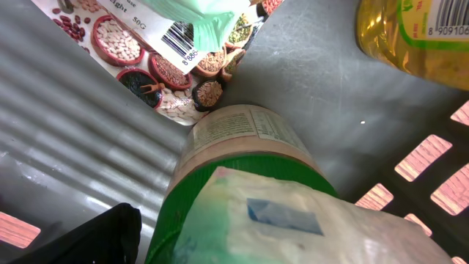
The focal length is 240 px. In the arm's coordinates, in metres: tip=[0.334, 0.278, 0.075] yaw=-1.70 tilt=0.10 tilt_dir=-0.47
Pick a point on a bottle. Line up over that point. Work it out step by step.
Bottle: pixel (412, 31)
Going straight down, the gripper lands at: (230, 156)
Error right in the image ≈ 0.066 m
Error up in the image ≈ 0.070 m
Image right, in the arm's axes = (cos(yaw), sin(yaw)) = (cos(-1.70), sin(-1.70)) = (-0.129, -0.992)
Image up, in the arm's axes = (-sin(yaw), cos(yaw)) = (0.992, -0.129)
Move = error right × image right + error up × image up = 0.066 × (-0.129, -0.992) + 0.070 × (0.992, -0.129) = (0.061, -0.075) m
Target = tip + move = (0.334, 0.278) + (0.061, -0.075) = (0.395, 0.203) m
Length of the move = √(0.061² + (-0.075)²) = 0.097 m
Lined up already (within 0.02 m)? 0.097 ≥ 0.02, so no
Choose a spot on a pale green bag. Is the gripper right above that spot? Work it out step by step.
Pale green bag: pixel (212, 15)
Going straight down, the gripper lands at: (230, 156)
Error right in the image ≈ -0.007 m
Error up in the image ≈ 0.074 m
Image right, in the arm's axes = (cos(yaw), sin(yaw)) = (cos(-1.70), sin(-1.70)) = (-0.129, -0.992)
Image up, in the arm's axes = (-sin(yaw), cos(yaw)) = (0.992, -0.129)
Move = error right × image right + error up × image up = -0.007 × (-0.129, -0.992) + 0.074 × (0.992, -0.129) = (0.074, -0.003) m
Target = tip + move = (0.334, 0.278) + (0.074, -0.003) = (0.408, 0.275) m
Length of the move = √(0.074² + (-0.003)²) = 0.074 m
Lined up (within 0.02 m)? 0.074 ≥ 0.02, so no
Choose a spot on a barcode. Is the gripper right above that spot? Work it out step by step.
Barcode: pixel (178, 37)
Going straight down, the gripper lands at: (230, 156)
Error right in the image ≈ -0.022 m
Error up in the image ≈ 0.067 m
Image right, in the arm's axes = (cos(yaw), sin(yaw)) = (cos(-1.70), sin(-1.70)) = (-0.129, -0.992)
Image up, in the arm's axes = (-sin(yaw), cos(yaw)) = (0.992, -0.129)
Move = error right × image right + error up × image up = -0.022 × (-0.129, -0.992) + 0.067 × (0.992, -0.129) = (0.069, 0.013) m
Target = tip + move = (0.334, 0.278) + (0.069, 0.013) = (0.403, 0.291) m
Length of the move = √(0.069² + 0.013²) = 0.070 m
Lined up (within 0.02 m)? 0.070 ≥ 0.02, so no
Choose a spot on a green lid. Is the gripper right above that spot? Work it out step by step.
Green lid: pixel (271, 165)
Going straight down, the gripper lands at: (230, 156)
Error right in the image ≈ 0.013 m
Error up in the image ≈ 0.028 m (measured in the arm's xy plane; from this camera angle, the point appears below the landing spot)
Image right, in the arm's axes = (cos(yaw), sin(yaw)) = (cos(-1.70), sin(-1.70)) = (-0.129, -0.992)
Image up, in the arm's axes = (-sin(yaw), cos(yaw)) = (0.992, -0.129)
Move = error right × image right + error up × image up = 0.013 × (-0.129, -0.992) + 0.028 × (0.992, -0.129) = (0.026, -0.017) m
Target = tip + move = (0.334, 0.278) + (0.026, -0.017) = (0.360, 0.261) m
Length of the move = √(0.026² + (-0.017)²) = 0.031 m
Lined up (within 0.02 m)? 0.031 ≥ 0.02, so no
